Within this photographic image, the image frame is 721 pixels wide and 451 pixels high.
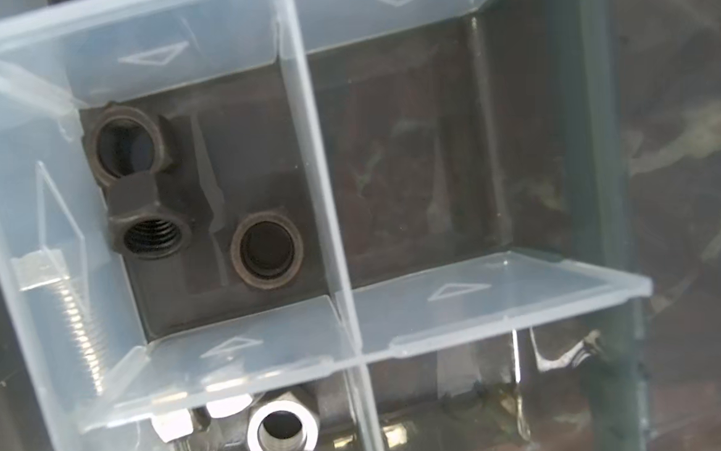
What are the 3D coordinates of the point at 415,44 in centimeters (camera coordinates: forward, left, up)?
(14.3, -1.5, 5.3)

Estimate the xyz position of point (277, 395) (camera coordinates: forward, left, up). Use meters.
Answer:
(0.133, 0.028, -0.053)

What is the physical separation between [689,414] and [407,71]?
0.161 metres

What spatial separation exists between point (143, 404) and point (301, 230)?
2.85 inches

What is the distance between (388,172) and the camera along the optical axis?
0.145 metres

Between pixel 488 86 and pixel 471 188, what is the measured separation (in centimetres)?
3.0

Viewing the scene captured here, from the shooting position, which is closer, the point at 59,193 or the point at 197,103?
the point at 59,193

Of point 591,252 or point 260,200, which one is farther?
point 260,200

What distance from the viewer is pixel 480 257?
5.93 inches

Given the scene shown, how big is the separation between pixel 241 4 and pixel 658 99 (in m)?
0.143

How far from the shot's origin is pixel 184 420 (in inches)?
4.44

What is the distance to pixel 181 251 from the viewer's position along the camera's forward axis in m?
0.121

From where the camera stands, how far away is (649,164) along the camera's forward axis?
6.43 inches

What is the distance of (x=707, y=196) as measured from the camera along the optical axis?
0.168 metres

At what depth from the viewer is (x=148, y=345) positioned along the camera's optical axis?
0.402 ft

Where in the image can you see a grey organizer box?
[608, 156]

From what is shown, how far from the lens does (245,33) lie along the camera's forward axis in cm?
10.2

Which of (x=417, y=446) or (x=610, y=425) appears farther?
(x=417, y=446)
